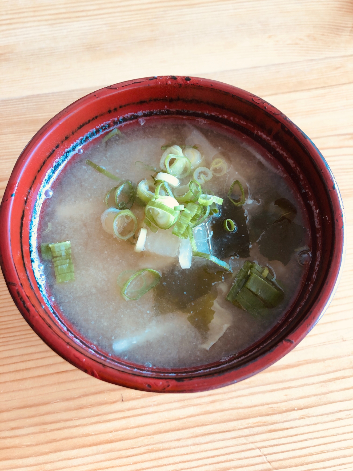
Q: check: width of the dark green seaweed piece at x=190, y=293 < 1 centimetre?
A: nope
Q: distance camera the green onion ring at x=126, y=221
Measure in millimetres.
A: 182 millimetres
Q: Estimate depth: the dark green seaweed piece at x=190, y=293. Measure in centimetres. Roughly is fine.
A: 18 centimetres
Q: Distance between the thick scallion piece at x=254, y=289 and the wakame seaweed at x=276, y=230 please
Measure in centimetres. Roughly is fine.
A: 2 centimetres
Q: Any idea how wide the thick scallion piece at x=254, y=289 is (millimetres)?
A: 16 millimetres
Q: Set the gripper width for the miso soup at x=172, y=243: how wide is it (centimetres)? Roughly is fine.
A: 10 centimetres
